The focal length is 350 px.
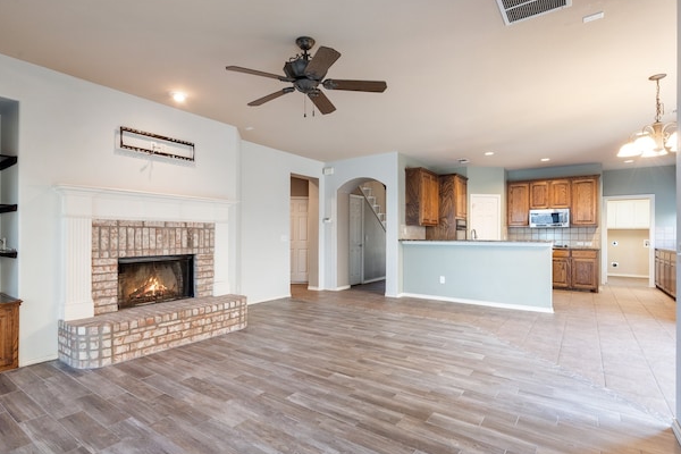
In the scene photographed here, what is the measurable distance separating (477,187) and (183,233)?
256 inches

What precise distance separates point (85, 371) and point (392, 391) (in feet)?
8.68

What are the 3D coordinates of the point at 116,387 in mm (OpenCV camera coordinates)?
(-1761, 1261, 2724)

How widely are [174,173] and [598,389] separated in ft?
15.7

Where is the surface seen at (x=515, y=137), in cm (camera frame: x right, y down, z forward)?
(277, -141, 556)

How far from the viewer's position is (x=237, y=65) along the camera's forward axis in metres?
3.18

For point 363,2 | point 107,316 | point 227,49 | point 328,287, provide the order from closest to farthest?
point 363,2 → point 227,49 → point 107,316 → point 328,287

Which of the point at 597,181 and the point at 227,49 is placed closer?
the point at 227,49

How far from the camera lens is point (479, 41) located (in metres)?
2.78

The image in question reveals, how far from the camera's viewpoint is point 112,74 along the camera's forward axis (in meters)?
3.37

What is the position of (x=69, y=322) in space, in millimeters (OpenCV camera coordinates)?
(-2513, 889, 3215)

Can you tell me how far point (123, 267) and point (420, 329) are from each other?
3566mm

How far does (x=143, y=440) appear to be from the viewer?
2027 mm

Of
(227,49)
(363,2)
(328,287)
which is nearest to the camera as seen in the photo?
(363,2)

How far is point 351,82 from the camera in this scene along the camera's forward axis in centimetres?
268

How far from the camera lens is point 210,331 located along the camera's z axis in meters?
4.05

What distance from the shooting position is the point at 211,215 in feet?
14.9

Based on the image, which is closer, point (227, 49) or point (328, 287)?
point (227, 49)

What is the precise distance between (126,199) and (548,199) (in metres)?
8.15

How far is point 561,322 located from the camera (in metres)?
4.72

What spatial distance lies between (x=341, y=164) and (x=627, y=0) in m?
5.26

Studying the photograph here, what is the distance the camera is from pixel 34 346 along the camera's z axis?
319 cm

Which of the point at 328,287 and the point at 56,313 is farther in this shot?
the point at 328,287
